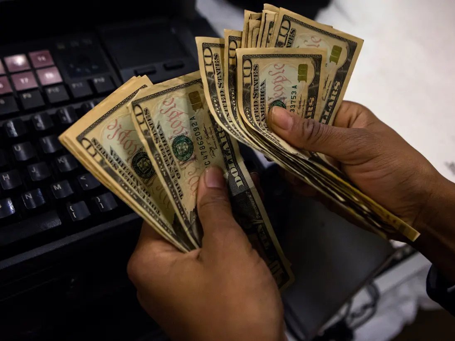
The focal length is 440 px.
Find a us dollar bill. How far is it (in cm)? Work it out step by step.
Pixel: (199, 151)
Endpoints: (150, 88), (287, 284)
Apparent size = sqrt((287 - 150)**2 + (284 - 88)**2) = 239 px
Actual size ~ 14.3 cm
Depth = focal length * actual size / apparent size = 440 * 14.3 / 239 = 26.3 cm
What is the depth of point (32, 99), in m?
0.27
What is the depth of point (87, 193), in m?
0.26
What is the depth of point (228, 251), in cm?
23.0
